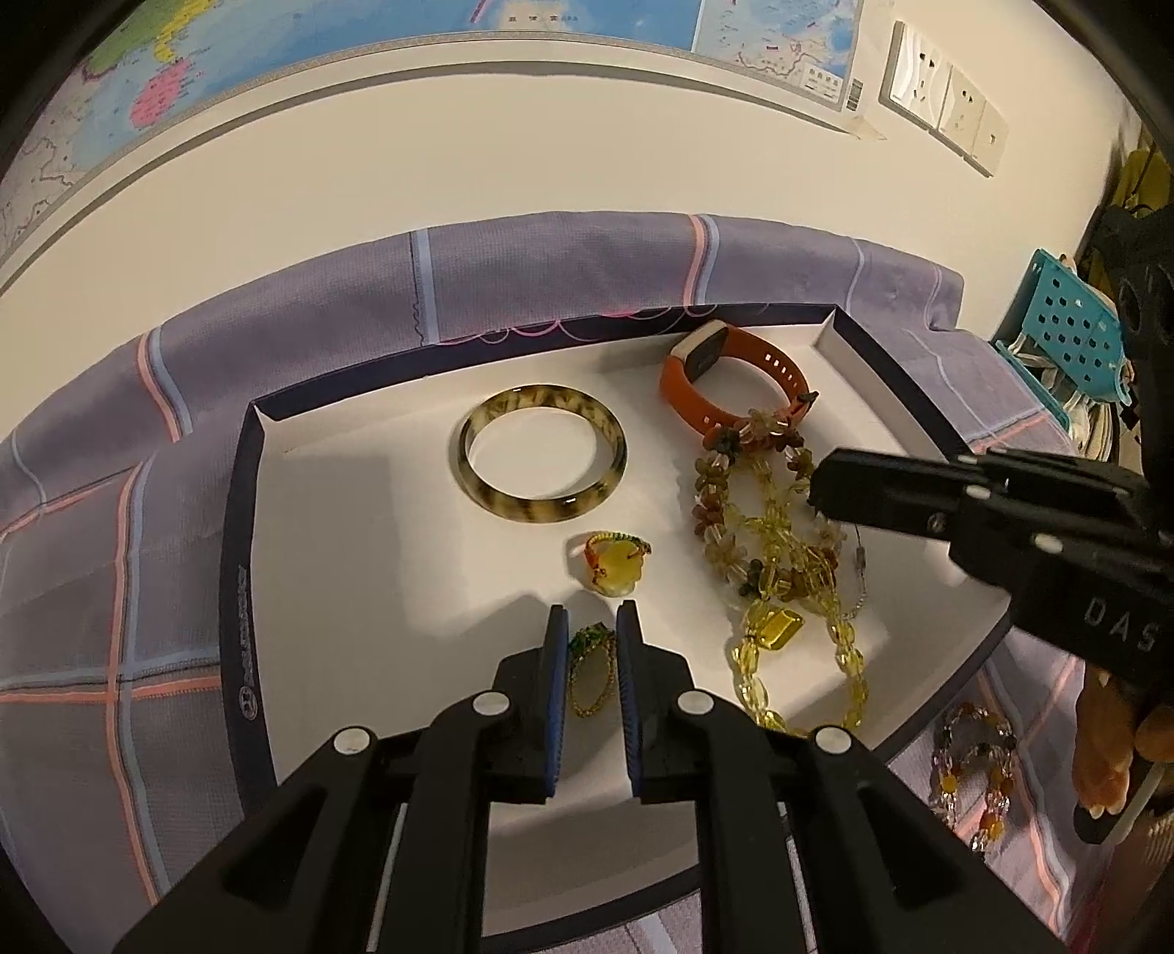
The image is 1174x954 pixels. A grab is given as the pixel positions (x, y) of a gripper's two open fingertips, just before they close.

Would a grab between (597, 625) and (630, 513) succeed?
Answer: Yes

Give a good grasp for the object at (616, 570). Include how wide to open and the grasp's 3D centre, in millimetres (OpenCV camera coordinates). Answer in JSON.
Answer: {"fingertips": [[550, 542], [674, 585]], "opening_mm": 42, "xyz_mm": [8, 18, 143]}

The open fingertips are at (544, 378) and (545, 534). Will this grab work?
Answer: No

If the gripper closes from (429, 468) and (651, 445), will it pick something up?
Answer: Yes

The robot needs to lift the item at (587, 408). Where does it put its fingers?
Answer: [[434, 449], [652, 453]]

